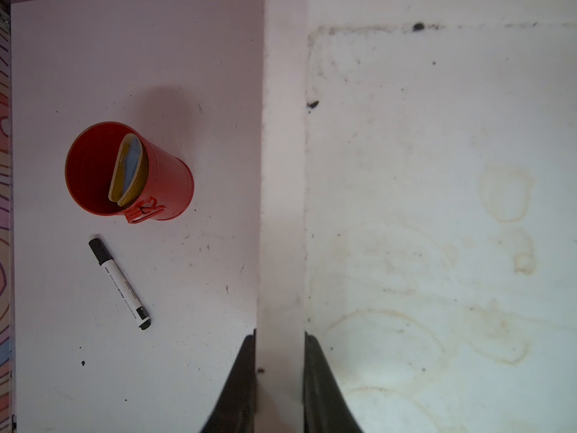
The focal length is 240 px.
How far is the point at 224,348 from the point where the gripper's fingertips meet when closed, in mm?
290

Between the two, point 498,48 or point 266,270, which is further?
point 498,48

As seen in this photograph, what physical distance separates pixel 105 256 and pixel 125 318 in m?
0.09

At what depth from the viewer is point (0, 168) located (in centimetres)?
36.7

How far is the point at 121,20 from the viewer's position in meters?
0.37

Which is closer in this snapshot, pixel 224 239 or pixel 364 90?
pixel 364 90

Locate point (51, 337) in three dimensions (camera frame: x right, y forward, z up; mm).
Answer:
(-362, 351, -173)

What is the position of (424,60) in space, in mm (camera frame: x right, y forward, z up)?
(60, 110, 65)

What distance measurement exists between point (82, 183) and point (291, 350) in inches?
11.94

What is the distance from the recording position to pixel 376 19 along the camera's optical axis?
107mm

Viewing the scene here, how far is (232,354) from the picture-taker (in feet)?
1.12

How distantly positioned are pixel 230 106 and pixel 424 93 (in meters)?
0.31

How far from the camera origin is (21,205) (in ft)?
1.19

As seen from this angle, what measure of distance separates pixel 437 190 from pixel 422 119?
0.03 meters

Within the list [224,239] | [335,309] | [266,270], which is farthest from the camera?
[224,239]

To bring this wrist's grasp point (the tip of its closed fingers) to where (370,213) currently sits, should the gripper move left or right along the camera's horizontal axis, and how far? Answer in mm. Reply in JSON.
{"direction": "right", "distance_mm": 40}

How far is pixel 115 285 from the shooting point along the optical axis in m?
0.35

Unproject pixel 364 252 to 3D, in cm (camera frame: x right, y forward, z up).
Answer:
(3.2, 10.6, -1.4)

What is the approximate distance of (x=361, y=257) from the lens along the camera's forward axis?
106 mm

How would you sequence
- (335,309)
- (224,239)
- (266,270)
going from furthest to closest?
1. (224,239)
2. (335,309)
3. (266,270)

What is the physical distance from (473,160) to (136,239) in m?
0.40

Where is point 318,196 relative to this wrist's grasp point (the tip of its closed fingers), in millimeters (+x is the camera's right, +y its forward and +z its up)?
(18, 10, 57)

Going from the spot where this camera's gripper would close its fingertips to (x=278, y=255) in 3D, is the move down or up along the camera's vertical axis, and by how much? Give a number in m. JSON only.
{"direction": "up", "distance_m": 0.039}

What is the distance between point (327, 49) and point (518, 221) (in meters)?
0.11

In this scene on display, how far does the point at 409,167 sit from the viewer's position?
108 mm

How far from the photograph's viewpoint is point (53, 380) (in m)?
0.35
